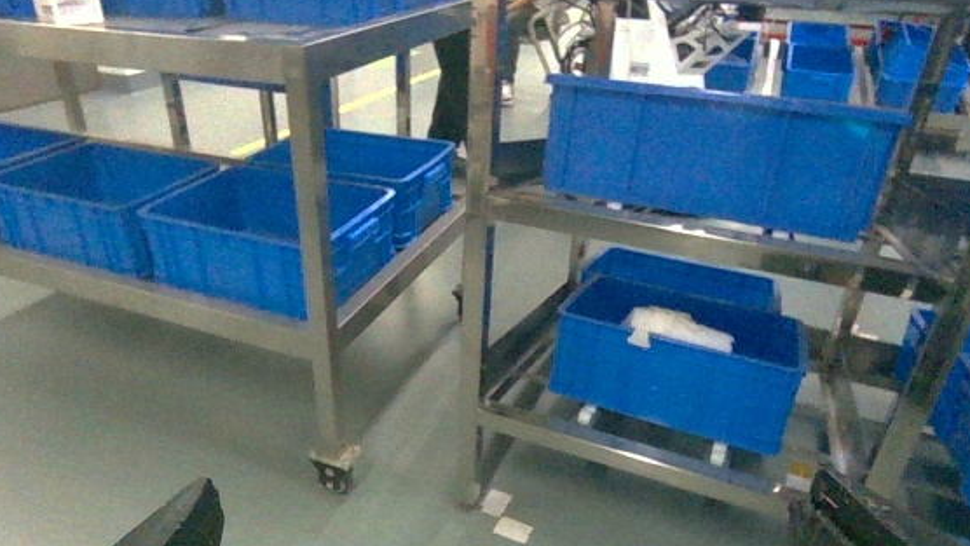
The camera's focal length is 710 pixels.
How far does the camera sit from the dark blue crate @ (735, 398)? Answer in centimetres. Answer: 120.1
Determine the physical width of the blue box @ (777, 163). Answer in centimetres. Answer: 16.7
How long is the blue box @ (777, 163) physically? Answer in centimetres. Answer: 45.7
